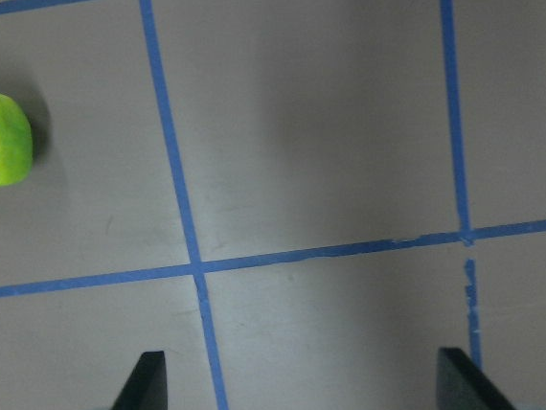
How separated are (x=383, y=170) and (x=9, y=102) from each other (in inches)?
12.12

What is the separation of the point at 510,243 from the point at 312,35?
0.25m

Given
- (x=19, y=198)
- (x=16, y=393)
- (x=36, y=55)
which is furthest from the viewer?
(x=16, y=393)

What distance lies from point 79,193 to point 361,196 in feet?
0.81

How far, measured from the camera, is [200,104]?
1.212ft

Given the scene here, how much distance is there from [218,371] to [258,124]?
23.3 cm

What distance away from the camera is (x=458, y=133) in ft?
1.24

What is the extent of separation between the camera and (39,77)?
364 mm

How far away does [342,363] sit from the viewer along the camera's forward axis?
1.373ft

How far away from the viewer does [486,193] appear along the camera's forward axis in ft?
1.27

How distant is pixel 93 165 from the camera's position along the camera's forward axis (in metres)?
0.38

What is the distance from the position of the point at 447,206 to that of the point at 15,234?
38.1 cm

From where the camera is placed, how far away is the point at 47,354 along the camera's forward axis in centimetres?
41.4

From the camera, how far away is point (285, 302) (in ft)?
1.33

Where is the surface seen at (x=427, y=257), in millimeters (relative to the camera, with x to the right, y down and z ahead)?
(137, 46, 398)

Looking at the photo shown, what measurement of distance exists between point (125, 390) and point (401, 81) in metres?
0.33

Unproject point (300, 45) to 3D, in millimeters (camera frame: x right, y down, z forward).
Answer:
(22, -130, 361)

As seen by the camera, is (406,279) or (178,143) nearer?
(178,143)

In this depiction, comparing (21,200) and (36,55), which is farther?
(21,200)

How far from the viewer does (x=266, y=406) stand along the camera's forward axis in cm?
42.7

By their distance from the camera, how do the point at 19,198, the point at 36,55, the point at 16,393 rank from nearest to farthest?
the point at 36,55, the point at 19,198, the point at 16,393

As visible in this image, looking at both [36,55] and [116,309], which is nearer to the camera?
[36,55]

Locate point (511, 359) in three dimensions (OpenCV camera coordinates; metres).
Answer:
(0.223, 0.144, 0.419)
